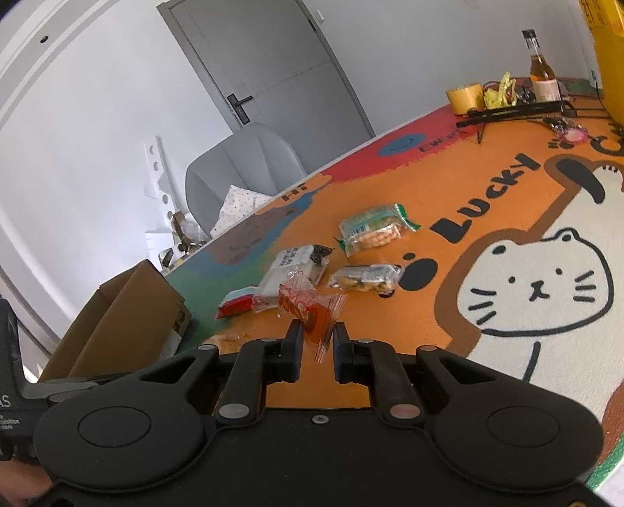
Please report the distance between the lens and the spot at pixel (91, 232). (in m)
=> Depth: 1.67 m.
How do the spot at pixel (496, 174) and the spot at pixel (348, 8) compare, which is closer to the camera?
=> The spot at pixel (496, 174) is closer to the camera.
How far apart are the spot at pixel (288, 268) and the spot at pixel (348, 8) in real space, point to point (m)?
=> I'd say 1.56 m.
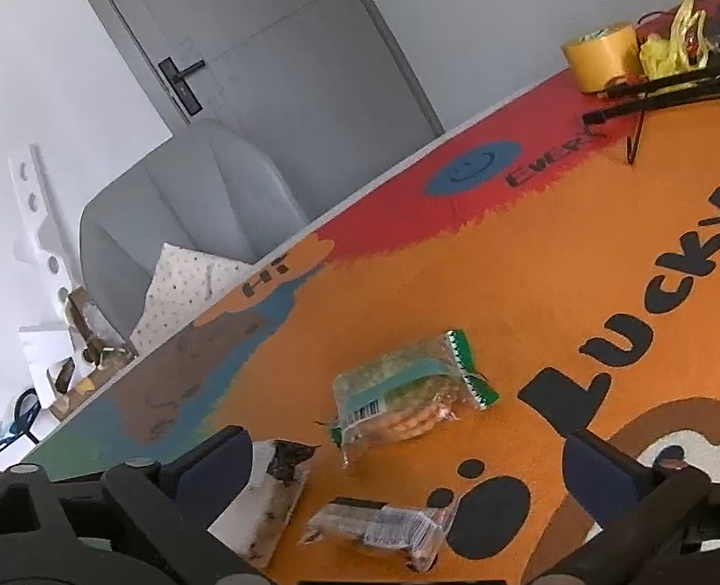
Please report the distance between the lens and the spot at pixel (606, 481). (in m)
=> Depth: 0.10 m.
How do the spot at pixel (150, 530) and the spot at pixel (437, 490) compare, which is closer to the camera?
=> The spot at pixel (150, 530) is closer to the camera.
How far apart are the spot at pixel (606, 481) and the spot at pixel (11, 365) in real space, point to point (m)?
=> I'd say 2.22 m.
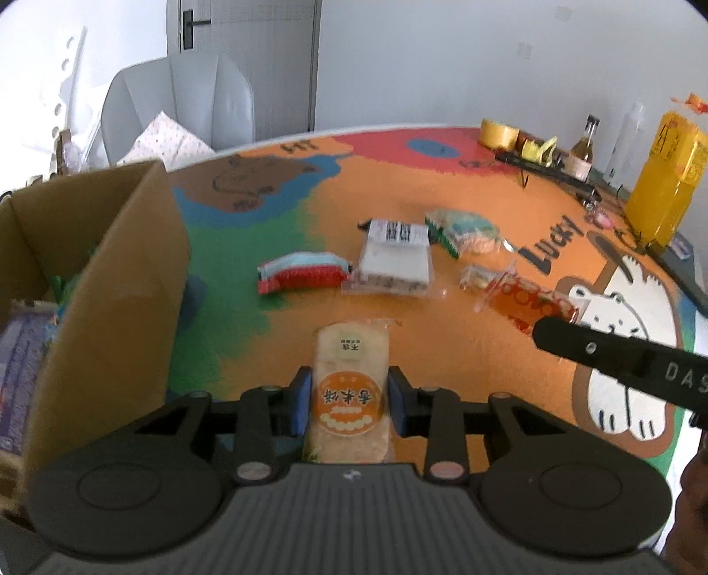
Please report the distance between the lens and the spot at pixel (194, 95). (in m)
=> Depth: 0.77 m.
How do the spot at pixel (444, 398) and the spot at pixel (305, 150) compare, which is closer to the camera?
=> The spot at pixel (444, 398) is closer to the camera.
How far apart are the spot at pixel (477, 318) and the spot at pixel (194, 95) in real space, point to point (m)?
=> I'd say 0.99 m.
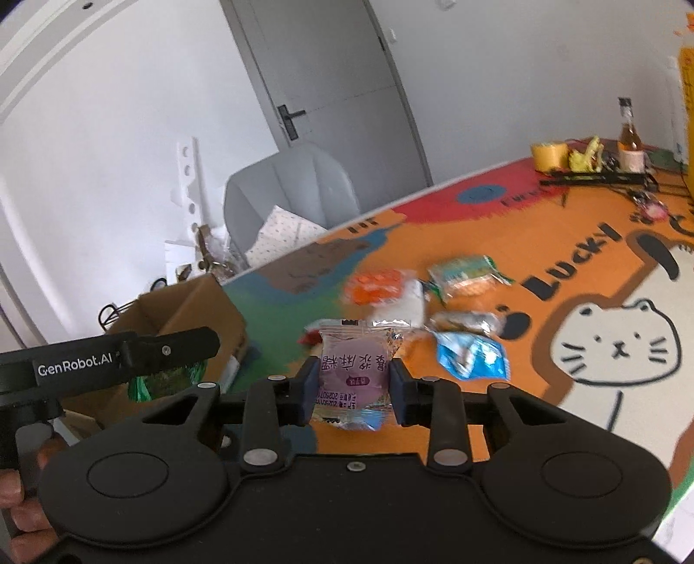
Please report the distance between the lens and the spot at pixel (463, 275). (in m)
=> Depth: 0.30 m.
How do the spot at pixel (597, 172) and the spot at pixel (224, 182) compare, which is closer to the camera?
=> The spot at pixel (597, 172) is closer to the camera.
How far apart are the spot at pixel (463, 275) and the spot at pixel (188, 312) in real space, point to point (m)?
=> I'd say 0.26 m.
